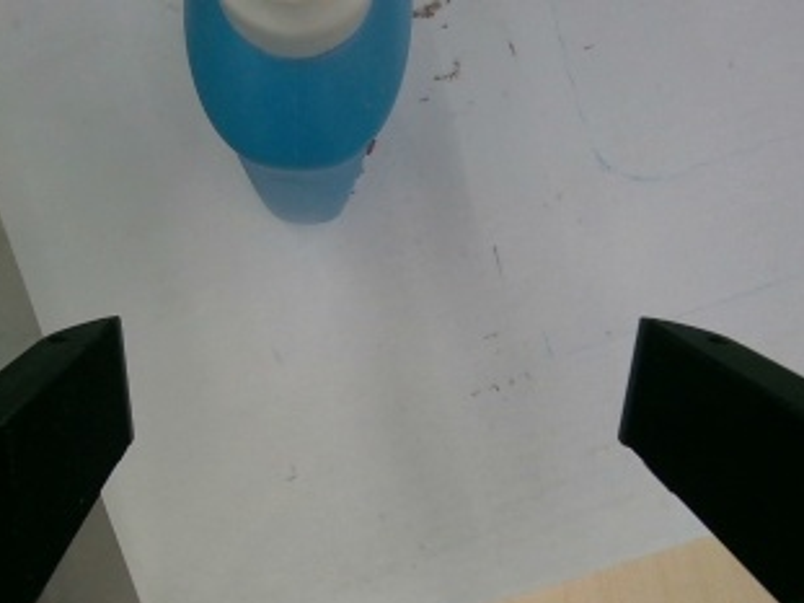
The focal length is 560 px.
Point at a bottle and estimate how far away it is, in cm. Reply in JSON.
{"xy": [298, 89], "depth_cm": 11.9}
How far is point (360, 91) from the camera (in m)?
0.12
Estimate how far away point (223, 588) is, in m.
0.30
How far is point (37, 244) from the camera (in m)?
0.29
